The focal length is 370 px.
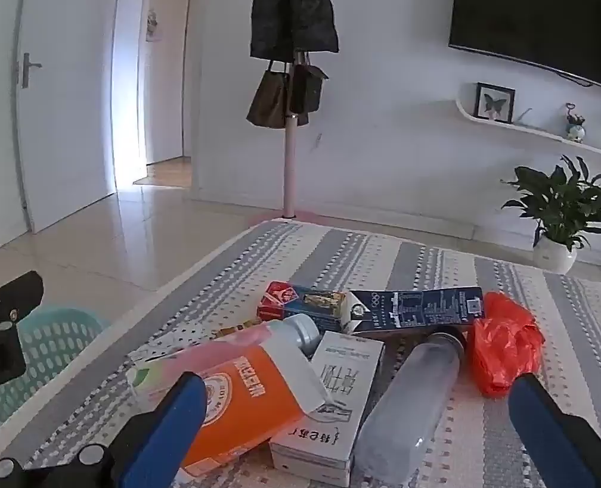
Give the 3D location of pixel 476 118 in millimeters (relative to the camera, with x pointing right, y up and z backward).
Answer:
(726, 556, -1371)

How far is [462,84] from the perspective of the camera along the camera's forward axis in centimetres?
143.0

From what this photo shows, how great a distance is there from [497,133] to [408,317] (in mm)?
1497

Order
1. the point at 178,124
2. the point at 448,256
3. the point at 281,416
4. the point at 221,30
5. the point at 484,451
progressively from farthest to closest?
1. the point at 178,124
2. the point at 221,30
3. the point at 448,256
4. the point at 484,451
5. the point at 281,416

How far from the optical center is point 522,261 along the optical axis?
1.452m

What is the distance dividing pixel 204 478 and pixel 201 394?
0.565 ft

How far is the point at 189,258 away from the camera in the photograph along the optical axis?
1.440 m

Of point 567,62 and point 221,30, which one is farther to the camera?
point 221,30

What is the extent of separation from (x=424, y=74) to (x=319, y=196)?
0.801 meters

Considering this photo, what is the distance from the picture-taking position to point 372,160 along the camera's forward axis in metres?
1.716

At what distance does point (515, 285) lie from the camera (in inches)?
18.41

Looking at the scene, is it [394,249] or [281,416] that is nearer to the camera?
[281,416]

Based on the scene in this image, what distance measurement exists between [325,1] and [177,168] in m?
2.166

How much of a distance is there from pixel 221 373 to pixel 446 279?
14.53 inches

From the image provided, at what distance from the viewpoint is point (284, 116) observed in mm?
1514

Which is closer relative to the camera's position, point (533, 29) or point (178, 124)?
point (533, 29)

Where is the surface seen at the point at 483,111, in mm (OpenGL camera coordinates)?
(794, 618, -1428)

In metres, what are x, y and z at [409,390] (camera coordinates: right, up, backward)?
(0.074, -0.102, -0.233)

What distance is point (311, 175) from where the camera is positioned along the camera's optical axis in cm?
185.0

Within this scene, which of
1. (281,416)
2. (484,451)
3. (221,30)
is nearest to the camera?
(281,416)

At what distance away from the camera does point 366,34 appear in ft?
4.918

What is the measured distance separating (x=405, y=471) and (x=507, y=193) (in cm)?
164.5

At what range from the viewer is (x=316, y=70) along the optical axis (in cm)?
143.7
